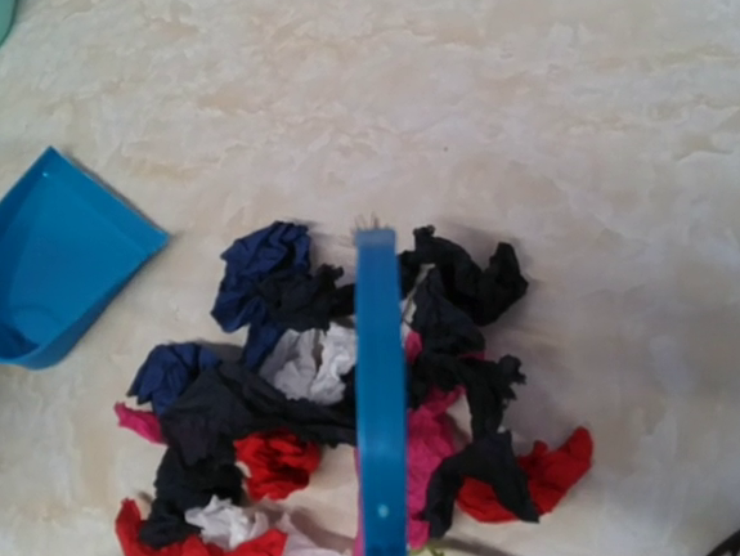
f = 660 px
<question>Can you measure point (9, 156) to point (524, 290)? Measure in millimeters.</question>
<answer>364 millimeters</answer>
<question>What distance is point (370, 315) from the camera at? Measure in millimeters.</question>
<answer>Estimated at 118 millimeters.</answer>
<question>In three-dimensional space, how far apart are point (268, 530) and point (709, 469)? Measure in millimeters.</question>
<answer>I'd say 176 millimeters.</answer>
<question>Range to point (524, 290)? Measure in millimeters.</question>
<answer>Its depth is about 276 millimeters.</answer>
<question>Which is at less depth: point (187, 305) or point (9, 156)?</question>
<answer>That's point (187, 305).</answer>
<question>Point (709, 469) is how far from the camera? Measure in millimeters.</question>
<answer>Point (709, 469) sits about 234 millimeters away.</answer>
